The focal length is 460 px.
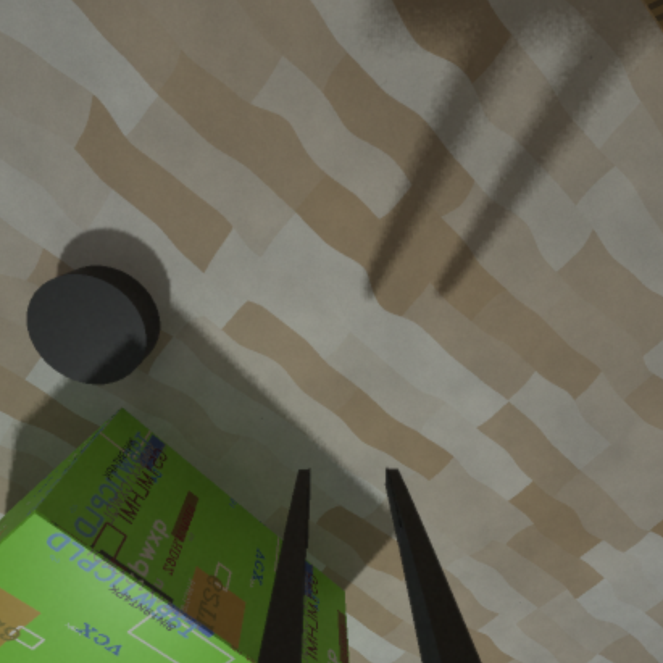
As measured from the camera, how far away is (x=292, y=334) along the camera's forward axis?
0.236 meters

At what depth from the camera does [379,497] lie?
0.269 meters

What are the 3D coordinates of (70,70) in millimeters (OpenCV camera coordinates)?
(-106, -105, 199)

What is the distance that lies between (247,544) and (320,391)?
95 millimetres

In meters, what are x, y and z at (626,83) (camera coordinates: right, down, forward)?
(0.125, -0.104, 0.206)

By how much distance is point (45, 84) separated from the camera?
20.0cm

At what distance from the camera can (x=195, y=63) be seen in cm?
19.9

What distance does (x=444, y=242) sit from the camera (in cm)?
22.4

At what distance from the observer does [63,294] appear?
0.204 meters

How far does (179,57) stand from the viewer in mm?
198

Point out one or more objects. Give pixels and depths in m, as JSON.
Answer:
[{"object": "box", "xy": [131, 618], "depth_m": 0.183}, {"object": "cap", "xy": [92, 325], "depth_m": 0.209}]

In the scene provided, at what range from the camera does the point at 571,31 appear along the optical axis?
200 millimetres

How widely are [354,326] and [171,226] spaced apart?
3.86 inches
